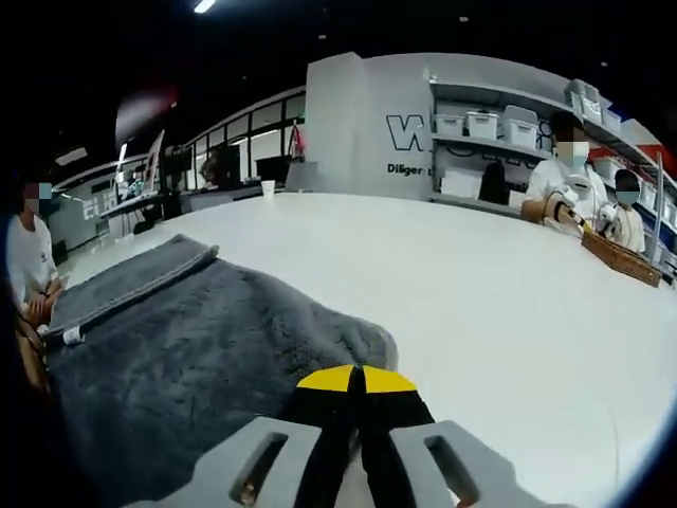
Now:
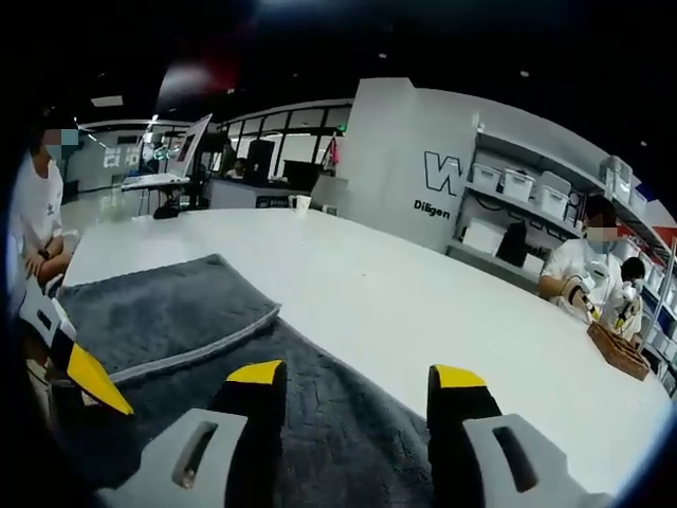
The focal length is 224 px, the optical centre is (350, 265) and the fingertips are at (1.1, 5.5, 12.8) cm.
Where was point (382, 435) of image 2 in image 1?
[268, 319]
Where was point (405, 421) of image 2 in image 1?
[303, 309]
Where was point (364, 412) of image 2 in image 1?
[260, 302]
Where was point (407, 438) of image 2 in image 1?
[295, 322]
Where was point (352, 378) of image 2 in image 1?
[260, 279]
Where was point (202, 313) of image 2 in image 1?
[159, 269]
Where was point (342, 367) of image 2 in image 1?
[254, 274]
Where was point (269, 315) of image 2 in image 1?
[204, 252]
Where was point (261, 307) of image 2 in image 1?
[205, 254]
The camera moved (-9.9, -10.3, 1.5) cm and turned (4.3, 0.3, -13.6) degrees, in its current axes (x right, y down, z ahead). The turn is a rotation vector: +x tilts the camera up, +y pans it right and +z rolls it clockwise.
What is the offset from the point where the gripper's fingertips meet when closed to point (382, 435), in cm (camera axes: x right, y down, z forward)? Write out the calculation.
Same point in image 1: (268, 319)
Lens distortion: too large to triangulate
Estimated depth ≈ 14.6 cm
Right of the camera ≈ 2.7 cm
Down from the camera ≈ 14.2 cm
Offset = (right, down, depth) − fingertips = (2.7, 14.2, 14.6) − (1.1, 5.5, 12.8) = (1.6, 8.7, 1.8) cm
If I closed now, would that point be between the fingertips? no
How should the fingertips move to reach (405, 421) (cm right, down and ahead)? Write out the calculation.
Same point in image 1: (303, 309)
Lens distortion: too large to triangulate
Estimated depth ≈ 16.1 cm
Right of the camera ≈ 5.0 cm
Down from the camera ≈ 14.1 cm
Offset = (right, down, depth) − fingertips = (5.0, 14.1, 16.1) − (1.1, 5.5, 12.8) = (3.9, 8.6, 3.3) cm
If I closed now, would that point be between the fingertips? no
